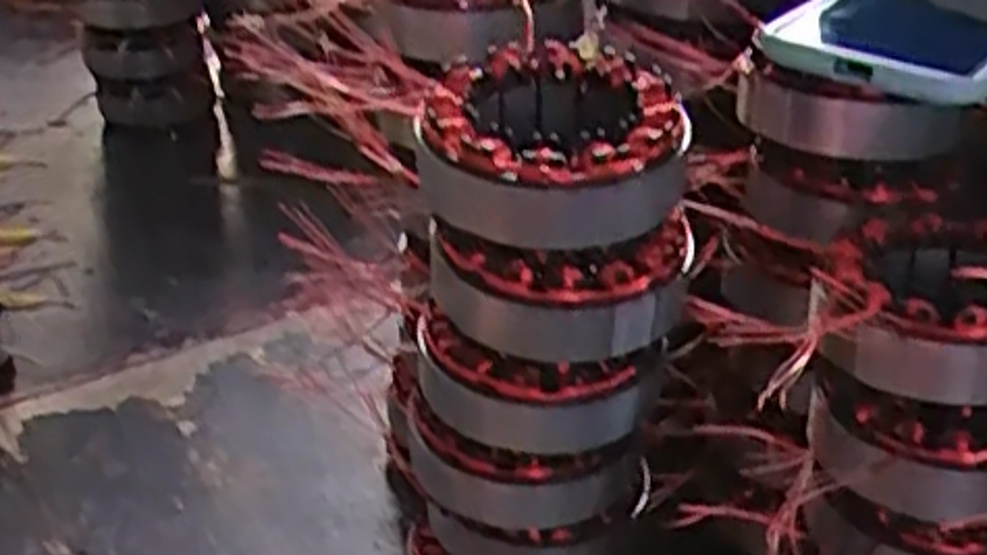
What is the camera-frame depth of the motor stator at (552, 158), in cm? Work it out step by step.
Edge pixels: (417, 142), (689, 142)
Actual size across the view ≈ 9.2 cm
Apparent size = 689 - 417 = 272 px
Focal length ≈ 1200 px
Distance = focal length * actual size / apparent size = 1200 * 9.2 / 272 = 40.6 cm
